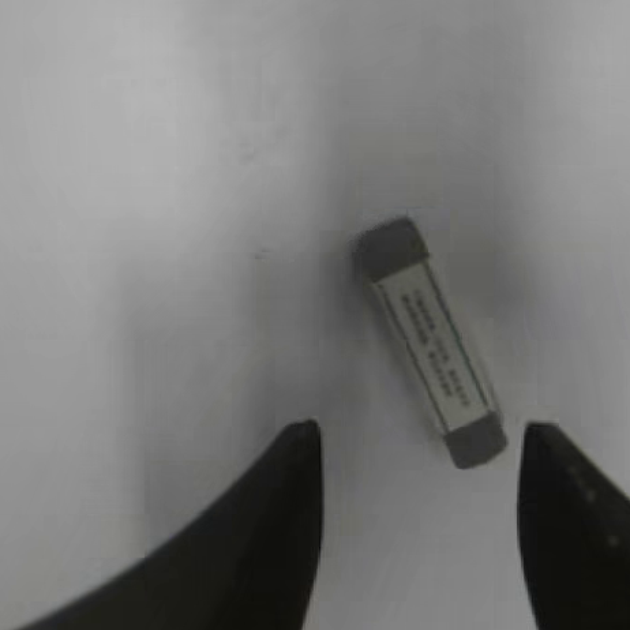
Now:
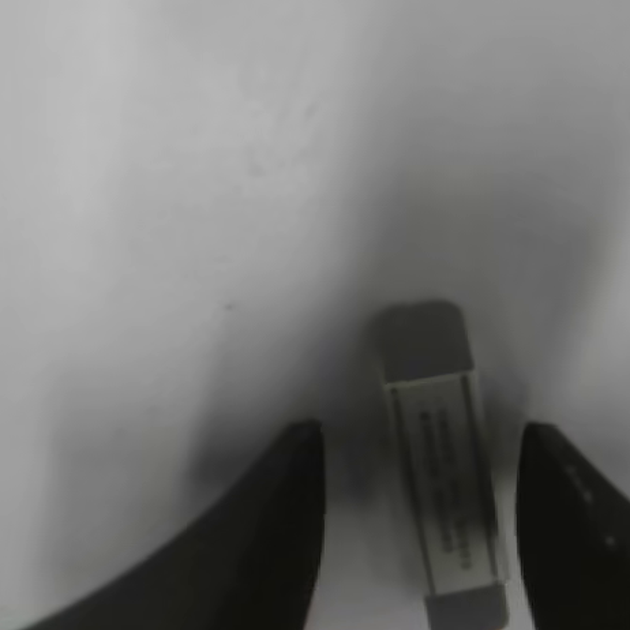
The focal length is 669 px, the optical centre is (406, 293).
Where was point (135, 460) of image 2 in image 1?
[215, 388]
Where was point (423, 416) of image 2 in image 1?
[404, 299]
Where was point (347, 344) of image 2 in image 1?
[340, 266]
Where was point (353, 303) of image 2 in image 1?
[337, 236]
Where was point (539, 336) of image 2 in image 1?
[472, 227]
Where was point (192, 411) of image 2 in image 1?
[246, 342]
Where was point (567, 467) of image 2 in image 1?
on the gripper
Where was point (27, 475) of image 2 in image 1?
[142, 417]
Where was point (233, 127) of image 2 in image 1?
[226, 133]
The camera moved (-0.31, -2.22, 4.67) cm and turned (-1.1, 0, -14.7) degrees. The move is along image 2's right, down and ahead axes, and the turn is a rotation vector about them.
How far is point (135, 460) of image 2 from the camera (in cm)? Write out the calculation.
Same point in image 1: (215, 388)
Lens distortion: small
With the camera's turn undone = (215, 388) rotated by (1.1, 0, 14.7) degrees = (199, 324)
Disparity in y = 324 - 460 = -136 px
Pixels from centre = 324 - 293 = 31 px
Depth = (focal length * move down - pixels from centre * move ahead) / disparity = (669 * (-2.22) - 31 * 4.67) / (-136) = (-1485.18 - 144.77) / (-136) = -1629.95 / (-136) = 12.0 cm
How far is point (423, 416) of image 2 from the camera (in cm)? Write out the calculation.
Same point in image 1: (404, 299)
Lens distortion: small
With the camera's turn undone = (404, 299) rotated by (1.1, 0, 14.7) degrees = (404, 286)
Disparity in y = 286 - 416 = -130 px
Pixels from centre = 286 - 293 = -7 px
Depth = (focal length * move down - pixels from centre * move ahead) / disparity = (669 * (-2.22) - (-7) * 4.67) / (-130) = (-1485.18 - (-32.69)) / (-130) = -1452.49 / (-130) = 11.2 cm
